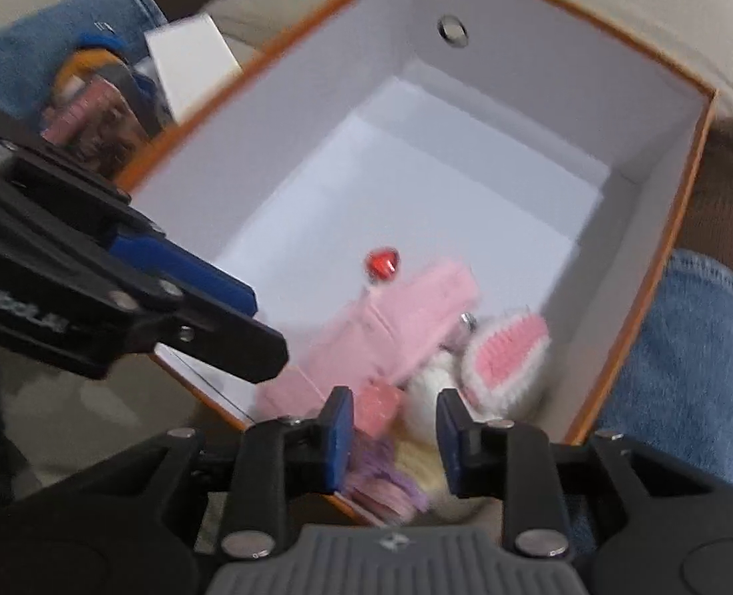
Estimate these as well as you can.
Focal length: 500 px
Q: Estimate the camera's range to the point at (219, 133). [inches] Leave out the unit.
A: 8.8
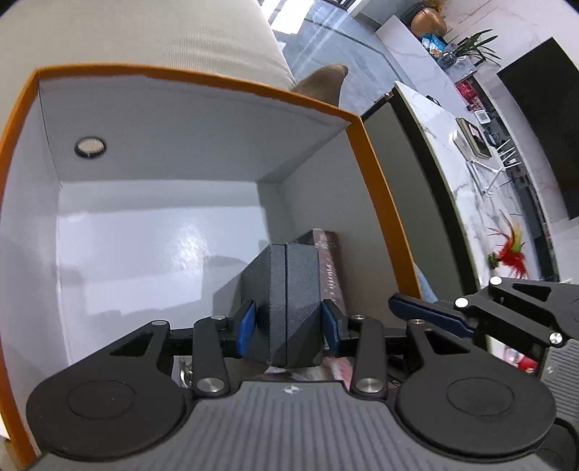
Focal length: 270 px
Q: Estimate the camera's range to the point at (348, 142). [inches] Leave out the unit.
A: 7.6
